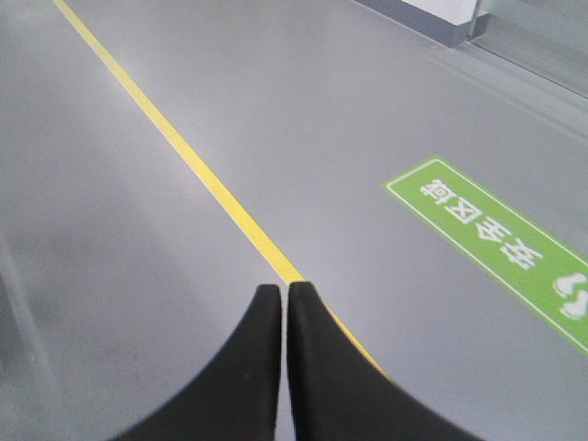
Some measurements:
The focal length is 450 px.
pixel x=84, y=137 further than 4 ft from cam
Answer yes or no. Yes
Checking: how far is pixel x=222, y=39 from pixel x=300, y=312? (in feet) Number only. 8.4
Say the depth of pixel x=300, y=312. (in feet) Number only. 0.3
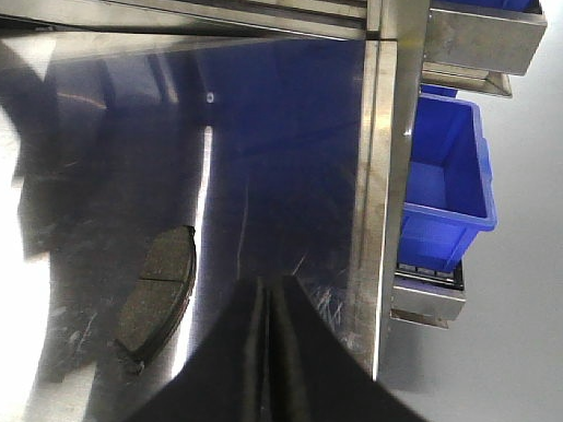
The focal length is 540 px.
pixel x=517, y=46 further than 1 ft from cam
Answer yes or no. Yes
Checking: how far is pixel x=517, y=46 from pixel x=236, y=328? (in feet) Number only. 2.1
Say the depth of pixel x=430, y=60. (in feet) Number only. 2.1
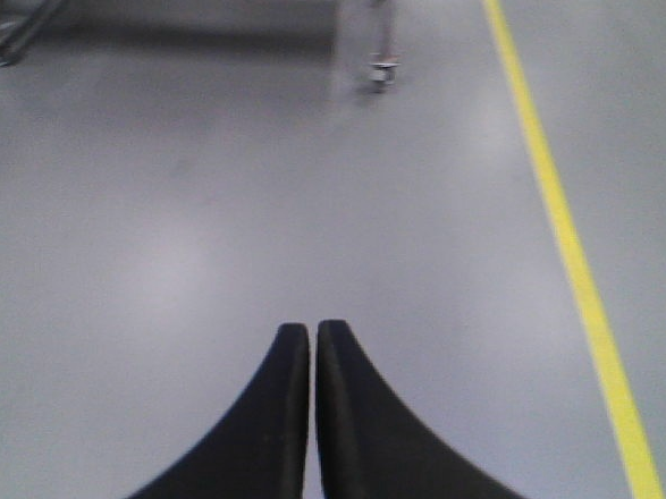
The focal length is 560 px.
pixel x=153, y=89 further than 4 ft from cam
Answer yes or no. Yes
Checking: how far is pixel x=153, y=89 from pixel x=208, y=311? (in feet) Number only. 3.2
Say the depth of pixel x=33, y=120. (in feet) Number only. 5.7
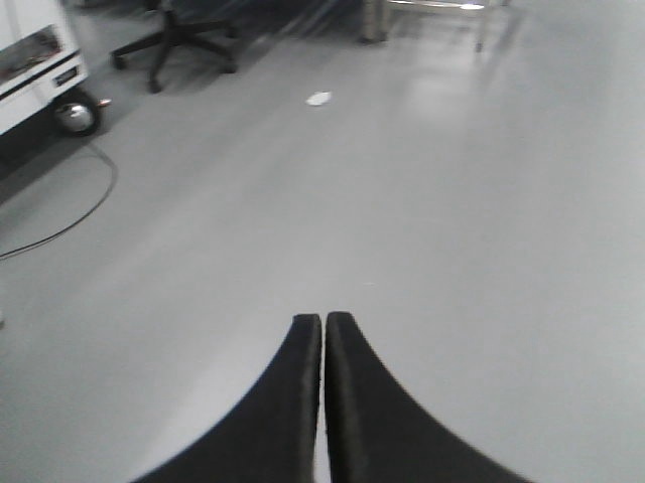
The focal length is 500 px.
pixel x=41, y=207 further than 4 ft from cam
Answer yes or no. Yes
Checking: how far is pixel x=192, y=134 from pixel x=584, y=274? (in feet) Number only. 4.9
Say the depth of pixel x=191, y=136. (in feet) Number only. 6.7
